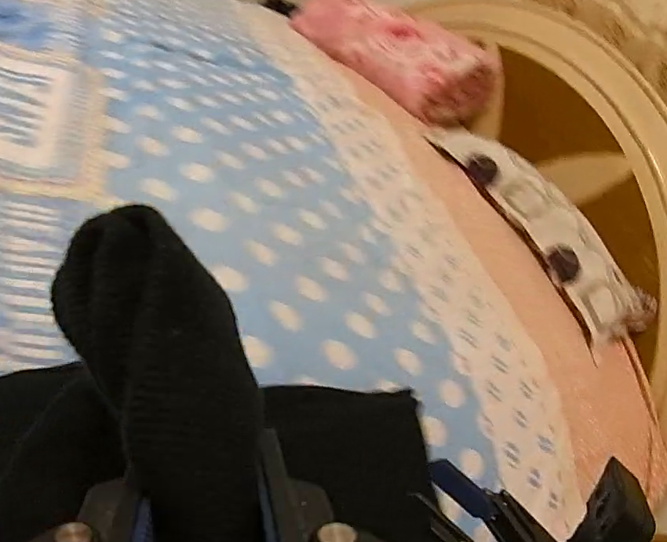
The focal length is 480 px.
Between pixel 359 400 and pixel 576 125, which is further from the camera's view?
pixel 576 125

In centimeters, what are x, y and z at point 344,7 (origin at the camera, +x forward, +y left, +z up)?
(130.2, -8.0, 79.1)

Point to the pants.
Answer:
(175, 383)

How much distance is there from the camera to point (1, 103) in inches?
15.38

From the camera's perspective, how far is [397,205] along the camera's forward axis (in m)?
0.719

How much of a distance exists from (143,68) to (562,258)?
2.741 ft

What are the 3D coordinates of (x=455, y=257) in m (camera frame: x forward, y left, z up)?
(0.724, -0.189, 0.023)

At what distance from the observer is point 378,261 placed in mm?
568

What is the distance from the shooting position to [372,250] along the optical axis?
22.82 inches

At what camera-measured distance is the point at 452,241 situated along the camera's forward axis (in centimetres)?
75.9

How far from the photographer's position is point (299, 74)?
956 mm

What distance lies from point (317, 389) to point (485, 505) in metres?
0.154

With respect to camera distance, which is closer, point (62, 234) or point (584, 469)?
point (62, 234)

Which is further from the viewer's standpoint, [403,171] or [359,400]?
[403,171]

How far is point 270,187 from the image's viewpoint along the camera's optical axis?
54.2 centimetres

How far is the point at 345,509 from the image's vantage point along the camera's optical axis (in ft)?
0.972

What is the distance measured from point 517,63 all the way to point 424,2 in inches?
20.63

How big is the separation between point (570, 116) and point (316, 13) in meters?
0.800
